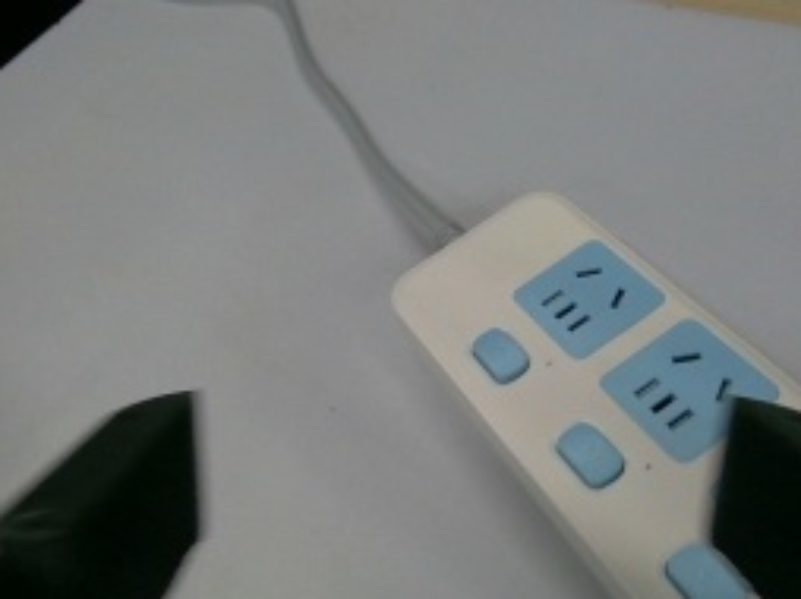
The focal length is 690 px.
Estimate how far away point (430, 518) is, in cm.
21.8
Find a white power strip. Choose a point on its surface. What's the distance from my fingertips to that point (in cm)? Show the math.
Where the fingertips would meet: pixel (441, 418), depth ≈ 11.2 cm
White power strip: pixel (594, 367), depth ≈ 19.7 cm
Ahead = object depth - fingertip depth = 19.7 - 11.2 = 8.5 cm
Right of the fingertips ≈ 5.1 cm
Down from the fingertips ≈ -1.0 cm
Straight-line distance = sqrt(ahead^2 + right^2 + down^2) = sqrt(8.5^2 + 5.1^2 + (-1.0)^2) = 10.0 cm
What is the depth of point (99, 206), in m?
0.361
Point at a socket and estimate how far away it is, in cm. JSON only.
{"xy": [679, 383], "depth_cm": 18.7}
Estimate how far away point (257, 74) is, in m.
0.381
